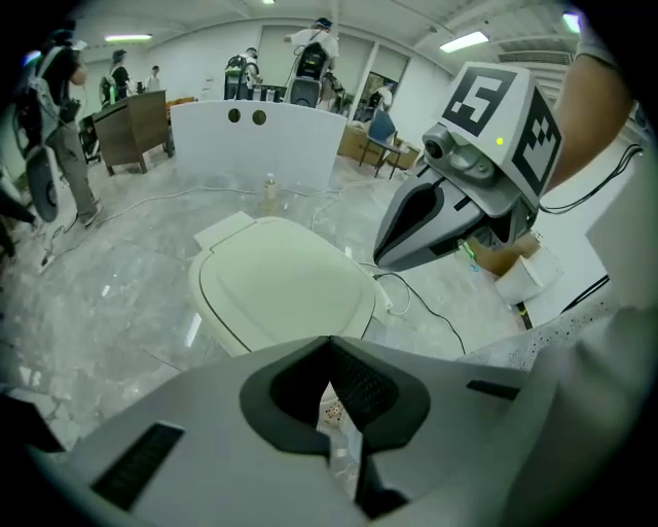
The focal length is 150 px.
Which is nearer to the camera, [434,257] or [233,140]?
[434,257]

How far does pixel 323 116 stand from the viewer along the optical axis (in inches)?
32.49

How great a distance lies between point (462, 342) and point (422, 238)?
40.94 inches

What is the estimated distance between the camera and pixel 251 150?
3.248ft

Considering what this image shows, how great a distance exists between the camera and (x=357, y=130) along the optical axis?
195.3cm

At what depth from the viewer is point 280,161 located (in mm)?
1059

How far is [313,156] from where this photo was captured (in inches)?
41.02

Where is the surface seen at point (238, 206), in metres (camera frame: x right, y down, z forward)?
(-0.557, -0.339, 0.873)

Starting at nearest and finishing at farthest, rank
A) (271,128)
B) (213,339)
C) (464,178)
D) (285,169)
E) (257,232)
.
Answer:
(464,178) → (257,232) → (213,339) → (271,128) → (285,169)

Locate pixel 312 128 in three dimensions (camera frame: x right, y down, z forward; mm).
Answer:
(-105, -912, 885)

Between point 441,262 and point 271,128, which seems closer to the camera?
point 271,128

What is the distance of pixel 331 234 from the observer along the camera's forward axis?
94.8 cm

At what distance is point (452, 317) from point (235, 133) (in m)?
1.972

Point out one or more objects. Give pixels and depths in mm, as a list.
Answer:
- white curved partition [257, 143]: 955 mm

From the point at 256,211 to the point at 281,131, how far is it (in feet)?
2.056

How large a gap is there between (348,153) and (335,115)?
1610mm

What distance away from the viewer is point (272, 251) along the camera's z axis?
0.225 meters

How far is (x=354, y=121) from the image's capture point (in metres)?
1.983
